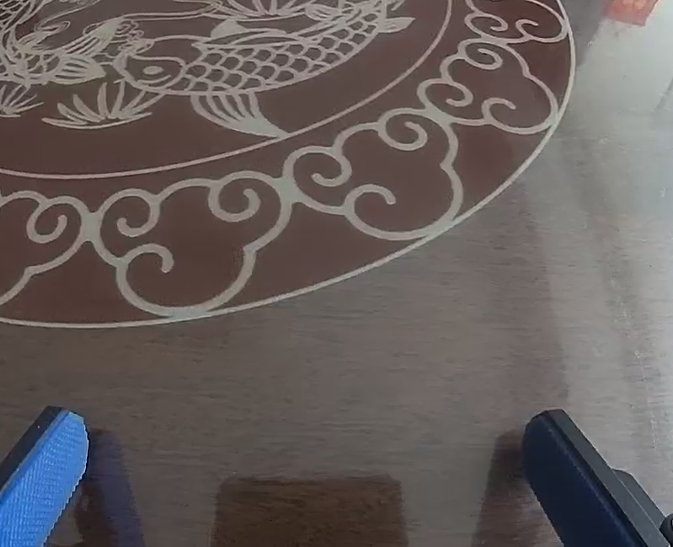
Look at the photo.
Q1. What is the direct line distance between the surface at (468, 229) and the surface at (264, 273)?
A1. approx 5.9 cm

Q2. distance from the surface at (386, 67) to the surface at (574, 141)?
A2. The distance is about 7.2 cm.

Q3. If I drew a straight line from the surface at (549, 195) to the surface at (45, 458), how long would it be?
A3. Roughly 15.5 cm.

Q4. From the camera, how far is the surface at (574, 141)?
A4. Around 16.5 cm.

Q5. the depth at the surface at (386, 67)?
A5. The depth is 17.6 cm.

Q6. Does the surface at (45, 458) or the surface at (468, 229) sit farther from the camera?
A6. I think the surface at (468, 229).

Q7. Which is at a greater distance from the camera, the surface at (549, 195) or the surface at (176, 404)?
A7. The surface at (549, 195) is more distant.

